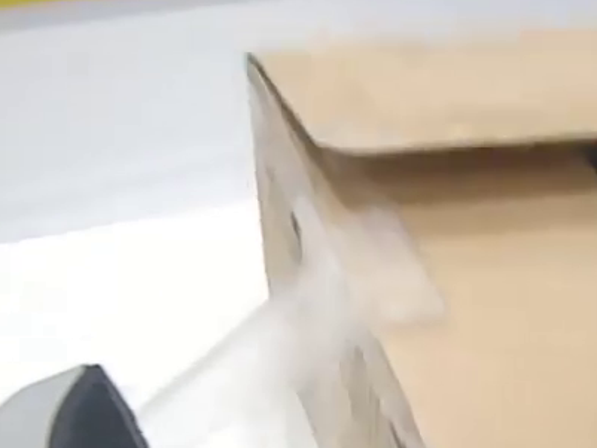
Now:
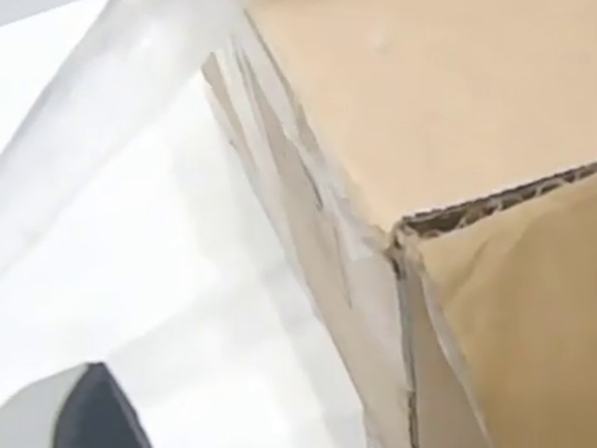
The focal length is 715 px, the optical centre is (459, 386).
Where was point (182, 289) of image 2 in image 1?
out of view
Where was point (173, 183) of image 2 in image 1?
[230, 381]
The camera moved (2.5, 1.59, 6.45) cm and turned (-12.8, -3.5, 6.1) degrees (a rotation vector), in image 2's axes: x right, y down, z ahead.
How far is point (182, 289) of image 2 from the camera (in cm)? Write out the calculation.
Same point in image 1: out of view, so can't triangulate
Depth by eye ~ 29.9 cm
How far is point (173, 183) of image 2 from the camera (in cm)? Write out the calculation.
Same point in image 1: (230, 381)
Lens distortion: small
Without the rotation = (230, 381) rotated by (12.8, 3.5, -6.1) degrees = (265, 243)
Disparity in x = 265 - 173 = 92 px
Pixels from centre = 265 - 459 = -194 px
Depth = (focal length * move right - pixels from centre * move ahead) / disparity = (715 * 2.5 - (-194) * 6.45) / 92 = (1787.5 - (-1251.3)) / 92 = 3038.8 / 92 = 33.0 cm
